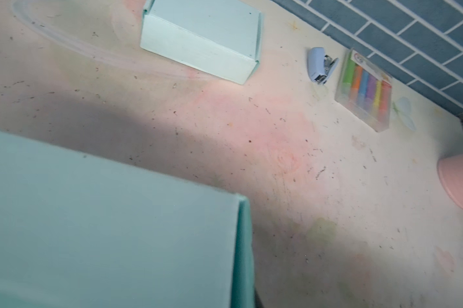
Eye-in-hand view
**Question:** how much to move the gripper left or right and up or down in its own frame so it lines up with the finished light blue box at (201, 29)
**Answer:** Shift 7 mm left and 78 mm up.

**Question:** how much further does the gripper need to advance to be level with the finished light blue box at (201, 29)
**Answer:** I'd say 246 mm.

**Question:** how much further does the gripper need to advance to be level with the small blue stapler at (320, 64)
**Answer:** I'd say 321 mm.

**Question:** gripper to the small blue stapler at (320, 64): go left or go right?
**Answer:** It's right for the small blue stapler at (320, 64).

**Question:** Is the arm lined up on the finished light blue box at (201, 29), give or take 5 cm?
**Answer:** No

